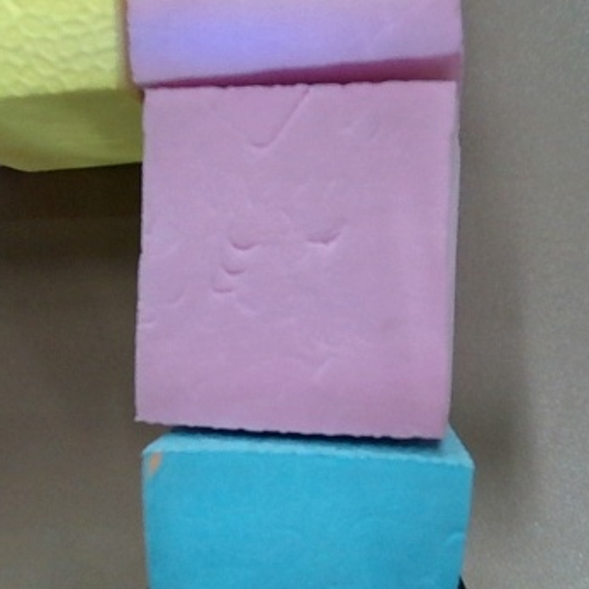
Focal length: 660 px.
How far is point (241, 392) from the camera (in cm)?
12.2
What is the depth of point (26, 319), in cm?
18.8
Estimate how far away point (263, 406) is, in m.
0.121
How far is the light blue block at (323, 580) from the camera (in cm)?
11.8
